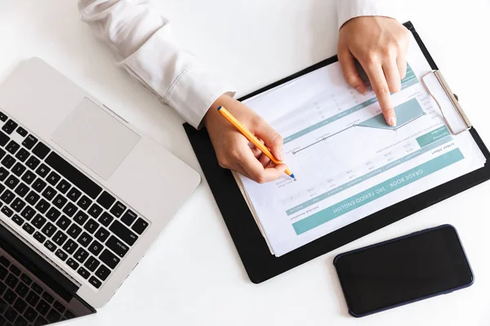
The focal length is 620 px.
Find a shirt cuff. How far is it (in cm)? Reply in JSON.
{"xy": [196, 94], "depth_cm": 80.2}
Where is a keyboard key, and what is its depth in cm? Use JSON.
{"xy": [73, 175], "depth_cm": 78.8}
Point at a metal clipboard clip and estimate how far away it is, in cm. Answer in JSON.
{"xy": [446, 102], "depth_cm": 80.6}
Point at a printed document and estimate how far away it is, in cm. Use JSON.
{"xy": [350, 153], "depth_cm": 79.1}
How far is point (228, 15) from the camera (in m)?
0.85
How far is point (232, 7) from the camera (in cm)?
84.9
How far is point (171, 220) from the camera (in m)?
0.78
